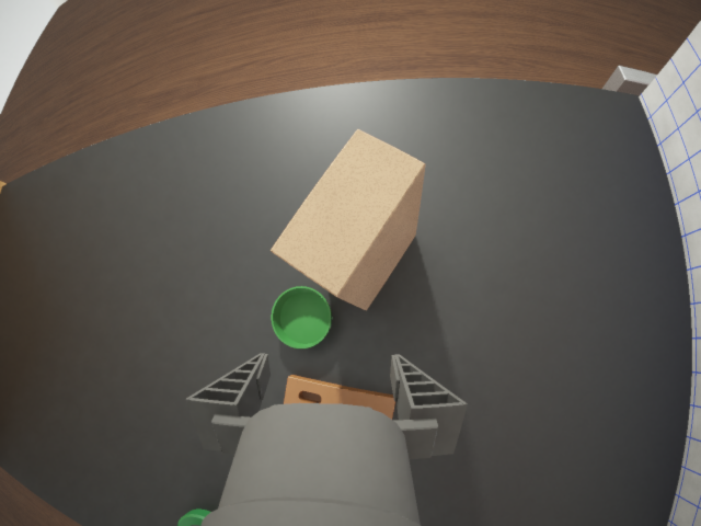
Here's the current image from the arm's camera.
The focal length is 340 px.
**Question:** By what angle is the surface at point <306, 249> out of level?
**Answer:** 0 degrees

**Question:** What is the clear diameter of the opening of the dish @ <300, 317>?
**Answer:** 2.5 in

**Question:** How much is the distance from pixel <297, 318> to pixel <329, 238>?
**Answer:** 7.6 in

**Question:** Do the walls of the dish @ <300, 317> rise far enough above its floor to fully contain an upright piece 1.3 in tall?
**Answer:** no

